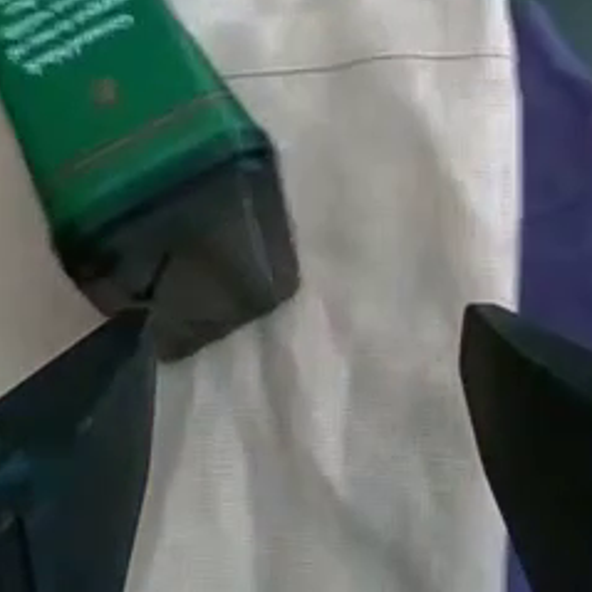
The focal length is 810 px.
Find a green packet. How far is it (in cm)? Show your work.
Pixel: (142, 142)
Edge pixels: (7, 114), (182, 26)
Size in pixels = √((182 - 7)² + (114 - 26)²) = 196 px
Real size ≈ 2.8 cm
Depth = focal length × real size / size in pixels = 810 × 2.8 / 196 = 11.6 cm
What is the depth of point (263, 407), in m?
0.145
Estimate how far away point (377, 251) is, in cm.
15.3
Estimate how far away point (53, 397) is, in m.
0.076
